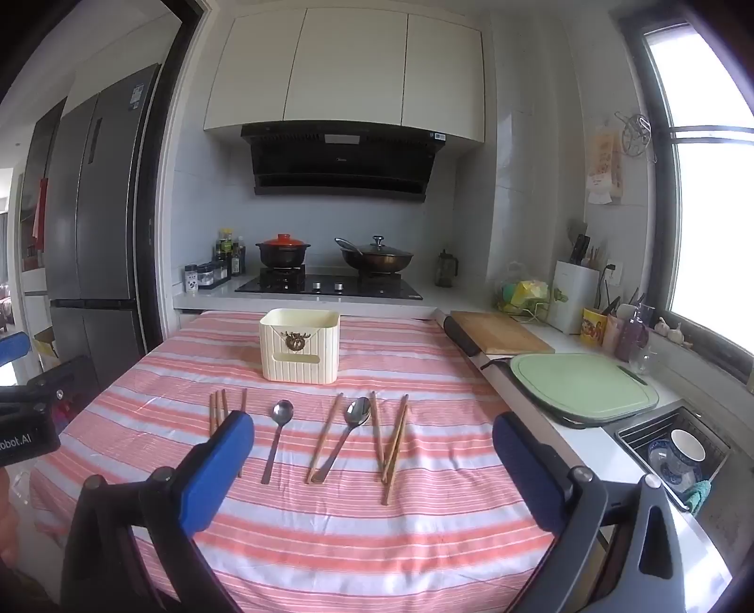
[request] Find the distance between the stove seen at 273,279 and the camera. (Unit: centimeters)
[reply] 120.2 cm
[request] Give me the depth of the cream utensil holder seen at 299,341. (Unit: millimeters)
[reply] 556 mm
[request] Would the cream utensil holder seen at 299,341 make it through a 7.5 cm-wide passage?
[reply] no
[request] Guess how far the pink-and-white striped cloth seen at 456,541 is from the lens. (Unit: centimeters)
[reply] 25.8 cm
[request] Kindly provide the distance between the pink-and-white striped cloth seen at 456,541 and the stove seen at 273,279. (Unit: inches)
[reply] 46.1 in
